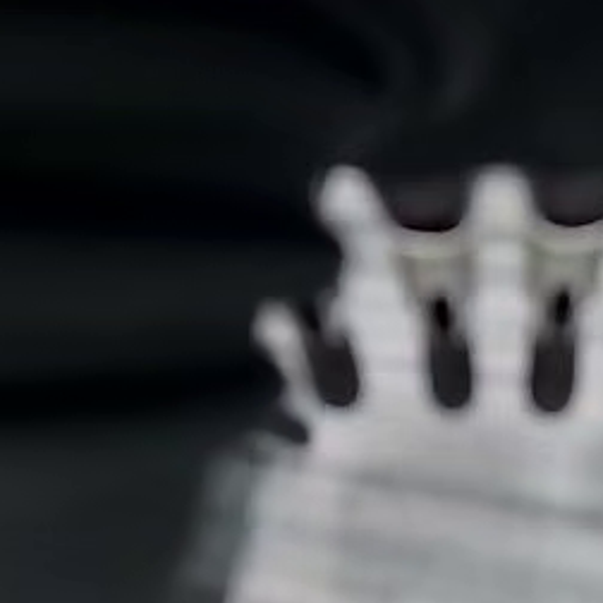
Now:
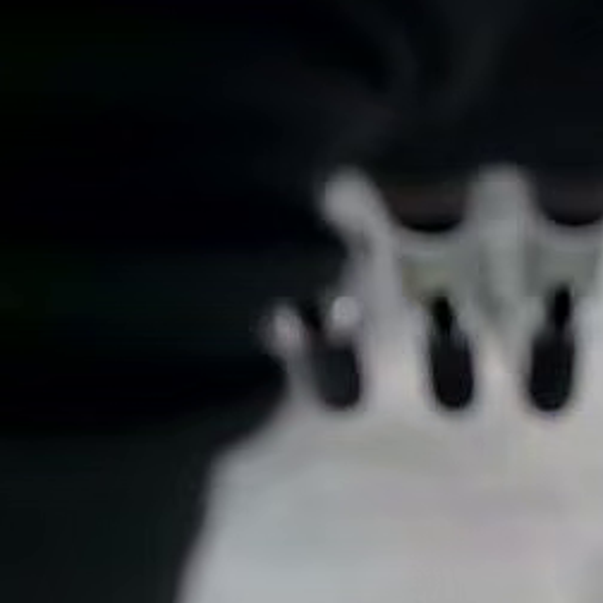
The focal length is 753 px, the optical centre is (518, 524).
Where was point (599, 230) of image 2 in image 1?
on the gripper
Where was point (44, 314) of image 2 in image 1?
on the gripper
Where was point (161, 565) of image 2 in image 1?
on the gripper
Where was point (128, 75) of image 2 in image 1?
on the gripper
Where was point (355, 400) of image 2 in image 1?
on the gripper
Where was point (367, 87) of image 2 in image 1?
on the gripper
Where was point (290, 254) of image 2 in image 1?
on the gripper
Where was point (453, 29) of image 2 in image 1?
on the gripper
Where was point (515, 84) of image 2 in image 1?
on the gripper
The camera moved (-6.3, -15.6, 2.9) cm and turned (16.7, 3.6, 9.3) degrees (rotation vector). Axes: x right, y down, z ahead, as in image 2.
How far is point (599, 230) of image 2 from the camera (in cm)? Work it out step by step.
Match in image 1: it moves with the camera, so can't triangulate
Estimated depth ≈ 13.6 cm
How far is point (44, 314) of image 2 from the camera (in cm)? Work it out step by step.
Match in image 1: it moves with the camera, so can't triangulate
Estimated depth ≈ 5.9 cm
